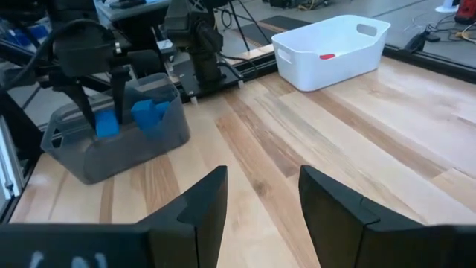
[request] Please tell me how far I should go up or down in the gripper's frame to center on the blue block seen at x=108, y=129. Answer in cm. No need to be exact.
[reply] 6 centimeters down.
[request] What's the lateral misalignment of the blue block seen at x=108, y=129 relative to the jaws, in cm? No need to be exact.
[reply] 21 centimeters to the left.
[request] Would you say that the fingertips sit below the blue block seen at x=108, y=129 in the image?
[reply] Yes.
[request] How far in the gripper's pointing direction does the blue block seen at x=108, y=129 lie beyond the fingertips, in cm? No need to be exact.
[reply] Approx. 25 centimeters.
